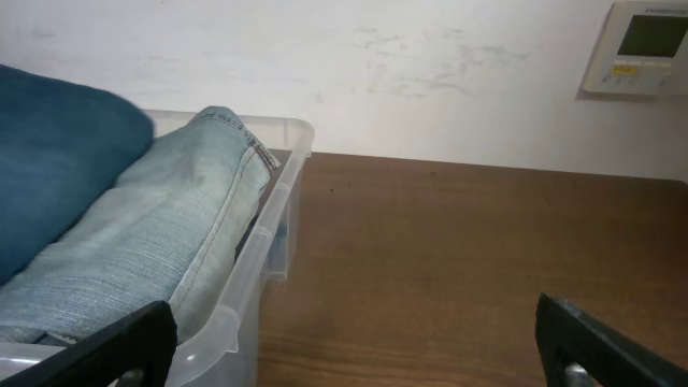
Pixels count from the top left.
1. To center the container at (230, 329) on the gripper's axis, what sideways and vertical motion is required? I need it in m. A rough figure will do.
Left 0.04 m, then down 0.04 m.
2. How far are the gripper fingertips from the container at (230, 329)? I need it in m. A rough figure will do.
About 0.07 m.
